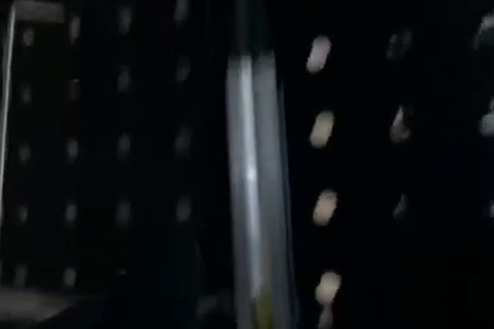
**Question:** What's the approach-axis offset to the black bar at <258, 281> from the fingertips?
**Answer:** 2.4 cm

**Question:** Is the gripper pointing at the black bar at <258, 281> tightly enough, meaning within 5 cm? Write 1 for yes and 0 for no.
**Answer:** 1

